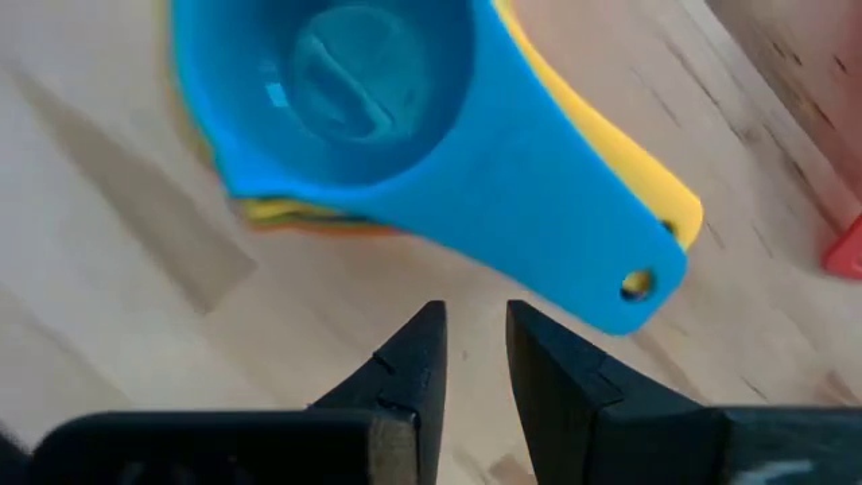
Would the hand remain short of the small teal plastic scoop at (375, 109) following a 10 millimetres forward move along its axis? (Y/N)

Y.

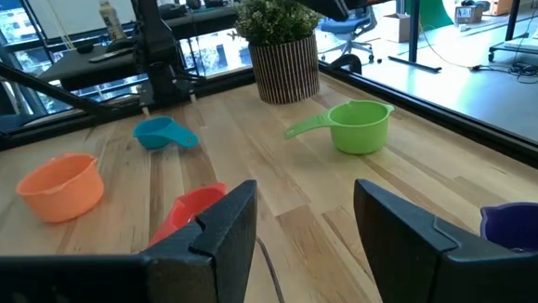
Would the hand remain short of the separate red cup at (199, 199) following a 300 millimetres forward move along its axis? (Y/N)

N.

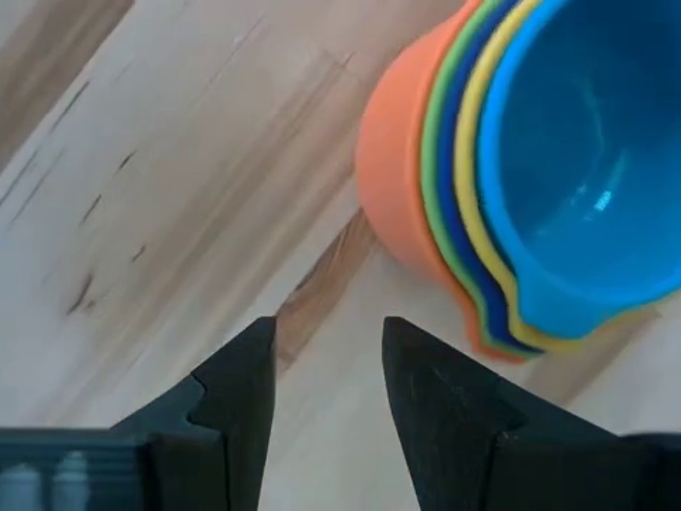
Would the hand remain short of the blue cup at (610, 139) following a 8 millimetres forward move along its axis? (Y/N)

Y.

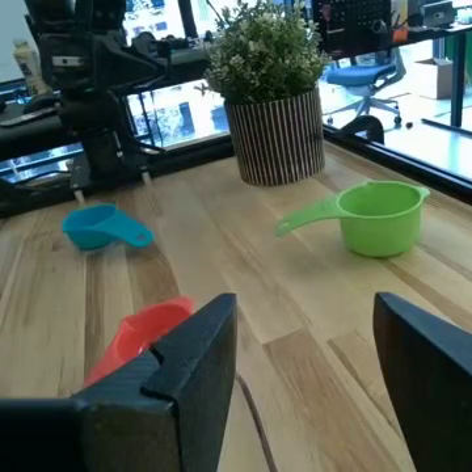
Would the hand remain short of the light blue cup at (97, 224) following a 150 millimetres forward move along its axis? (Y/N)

Y.

